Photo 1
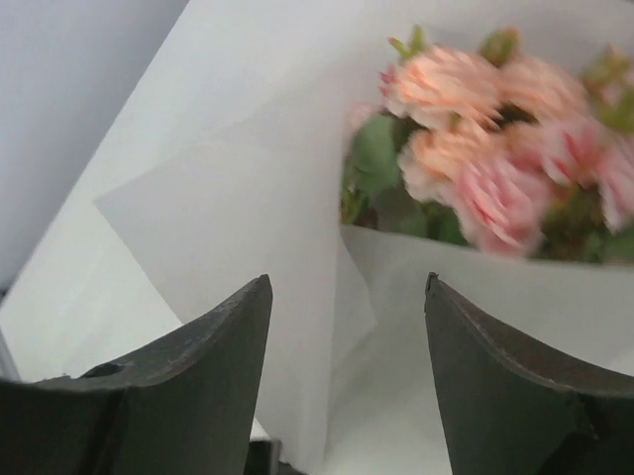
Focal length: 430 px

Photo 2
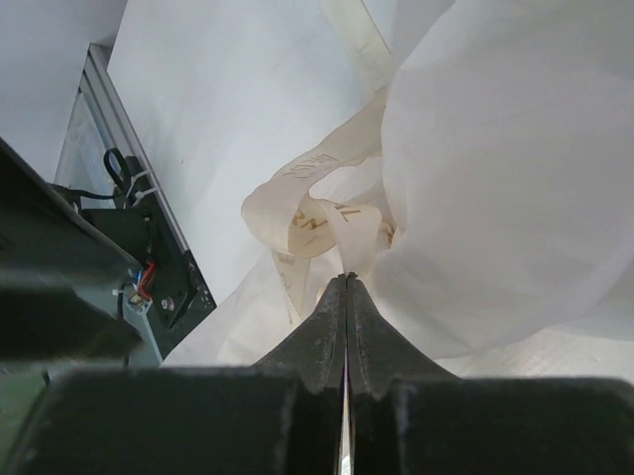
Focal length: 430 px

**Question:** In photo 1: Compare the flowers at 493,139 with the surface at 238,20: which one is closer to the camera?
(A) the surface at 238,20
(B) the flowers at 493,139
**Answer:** B

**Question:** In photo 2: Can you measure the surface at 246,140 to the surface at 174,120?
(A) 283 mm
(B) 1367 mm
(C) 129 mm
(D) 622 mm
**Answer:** C

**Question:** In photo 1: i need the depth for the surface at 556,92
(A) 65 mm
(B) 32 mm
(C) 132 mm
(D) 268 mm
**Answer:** D

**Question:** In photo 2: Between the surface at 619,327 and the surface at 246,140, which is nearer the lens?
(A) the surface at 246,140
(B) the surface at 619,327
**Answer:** B

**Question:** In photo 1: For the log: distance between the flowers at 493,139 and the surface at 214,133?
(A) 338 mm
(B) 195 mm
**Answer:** A

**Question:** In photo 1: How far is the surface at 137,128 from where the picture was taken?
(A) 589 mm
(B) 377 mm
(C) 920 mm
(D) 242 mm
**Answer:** A

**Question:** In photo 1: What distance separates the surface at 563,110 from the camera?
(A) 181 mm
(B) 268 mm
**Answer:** B

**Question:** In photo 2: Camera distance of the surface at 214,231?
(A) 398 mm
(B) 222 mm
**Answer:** A

